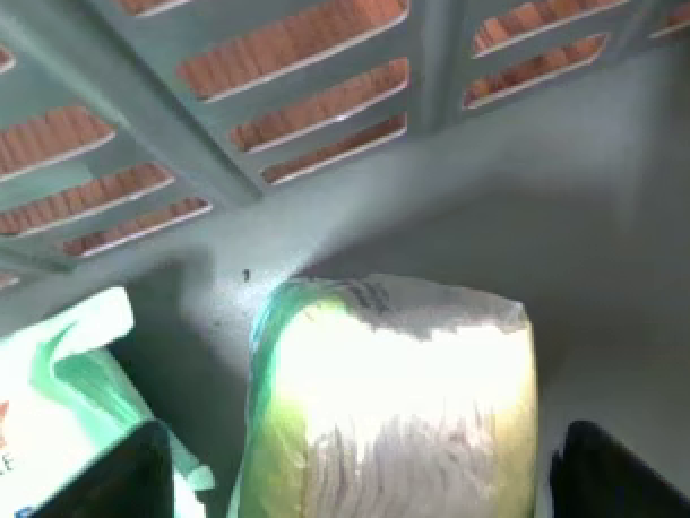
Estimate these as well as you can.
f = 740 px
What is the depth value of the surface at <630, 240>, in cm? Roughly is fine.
15 centimetres
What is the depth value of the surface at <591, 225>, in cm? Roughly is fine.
15 centimetres
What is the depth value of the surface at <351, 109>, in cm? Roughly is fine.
11 centimetres
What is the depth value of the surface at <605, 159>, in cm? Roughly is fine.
15 centimetres
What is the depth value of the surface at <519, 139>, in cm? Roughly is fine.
14 centimetres
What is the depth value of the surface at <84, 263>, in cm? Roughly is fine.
14 centimetres
